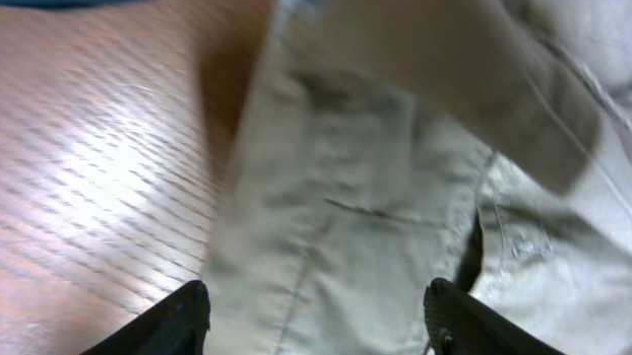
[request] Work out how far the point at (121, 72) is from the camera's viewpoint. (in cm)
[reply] Close to 11.1 cm.
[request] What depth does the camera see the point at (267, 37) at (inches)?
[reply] The point at (267, 37) sits about 4.6 in away.
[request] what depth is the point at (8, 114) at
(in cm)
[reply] The camera is 10.7 cm from the point at (8, 114).
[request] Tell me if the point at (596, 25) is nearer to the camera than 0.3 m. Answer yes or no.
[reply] yes
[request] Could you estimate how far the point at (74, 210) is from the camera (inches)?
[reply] The camera is 4.9 in from the point at (74, 210).
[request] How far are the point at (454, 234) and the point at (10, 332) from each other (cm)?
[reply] Around 20.5 cm, point to point.
